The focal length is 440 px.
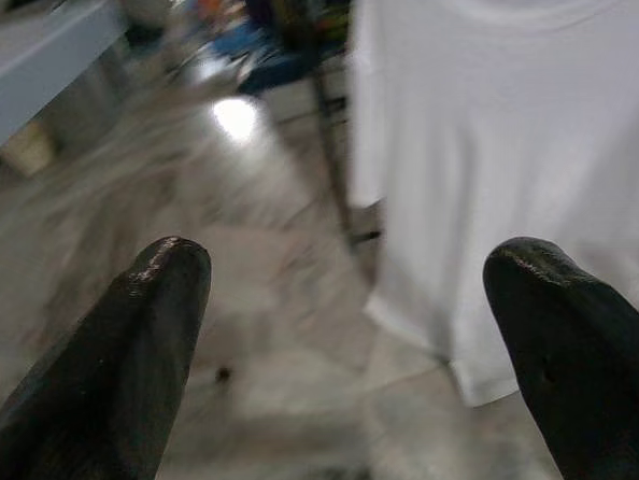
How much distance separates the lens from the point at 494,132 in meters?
0.528

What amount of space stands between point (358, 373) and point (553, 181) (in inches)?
20.95

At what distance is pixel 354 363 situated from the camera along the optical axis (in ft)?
2.908

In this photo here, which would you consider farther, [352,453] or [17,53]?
[352,453]

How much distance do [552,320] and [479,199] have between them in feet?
1.802

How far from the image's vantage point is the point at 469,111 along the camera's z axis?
53.5 cm

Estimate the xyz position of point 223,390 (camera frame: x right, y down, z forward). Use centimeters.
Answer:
(-20.0, 31.1, 90.8)

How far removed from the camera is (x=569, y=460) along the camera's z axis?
0.236ft

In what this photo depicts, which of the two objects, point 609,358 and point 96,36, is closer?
point 609,358

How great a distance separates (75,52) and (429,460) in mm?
793

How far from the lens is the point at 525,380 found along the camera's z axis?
85mm

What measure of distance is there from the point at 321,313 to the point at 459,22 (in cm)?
66.1

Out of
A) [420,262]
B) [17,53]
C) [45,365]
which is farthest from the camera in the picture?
[420,262]

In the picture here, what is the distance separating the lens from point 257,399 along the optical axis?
882mm

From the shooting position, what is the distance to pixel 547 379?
78mm

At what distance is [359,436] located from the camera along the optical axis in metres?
0.805

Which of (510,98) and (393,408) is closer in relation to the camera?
(510,98)

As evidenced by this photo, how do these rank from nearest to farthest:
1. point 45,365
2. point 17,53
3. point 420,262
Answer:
point 45,365
point 17,53
point 420,262

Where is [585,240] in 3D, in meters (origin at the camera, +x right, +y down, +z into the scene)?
(0.310, 0.001, 0.505)

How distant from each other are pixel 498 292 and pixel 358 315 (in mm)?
874

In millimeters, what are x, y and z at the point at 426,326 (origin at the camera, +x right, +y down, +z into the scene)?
(208, 168, 850)

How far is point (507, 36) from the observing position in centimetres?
45.6

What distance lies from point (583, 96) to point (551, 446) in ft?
1.531
